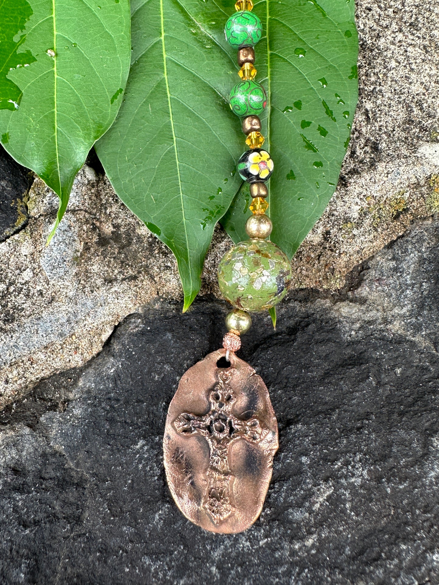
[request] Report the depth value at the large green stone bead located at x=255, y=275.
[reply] About 15.3 centimeters.
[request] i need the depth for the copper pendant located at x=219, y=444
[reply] It's roughly 15.6 centimeters from the lens.
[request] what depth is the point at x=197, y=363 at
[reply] The point at x=197, y=363 sits about 16.1 centimeters away.
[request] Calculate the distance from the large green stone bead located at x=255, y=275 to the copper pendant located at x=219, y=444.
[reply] About 4.3 centimeters, straight-line.
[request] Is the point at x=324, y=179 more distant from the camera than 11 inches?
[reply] No.
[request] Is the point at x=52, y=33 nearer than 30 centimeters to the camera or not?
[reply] Yes.
